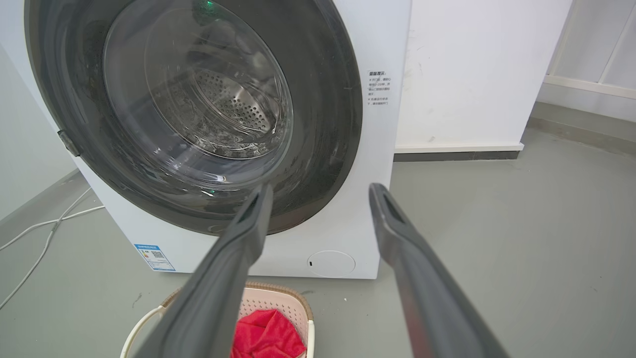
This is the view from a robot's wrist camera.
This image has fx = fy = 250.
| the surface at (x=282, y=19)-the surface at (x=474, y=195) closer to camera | surface at (x=282, y=19) |
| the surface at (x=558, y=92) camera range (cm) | 111.3 |
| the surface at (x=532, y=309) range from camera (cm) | 53.7 |
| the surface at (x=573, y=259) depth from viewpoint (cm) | 61.8 |
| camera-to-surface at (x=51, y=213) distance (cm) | 101.9 |
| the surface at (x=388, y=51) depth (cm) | 32.0 |
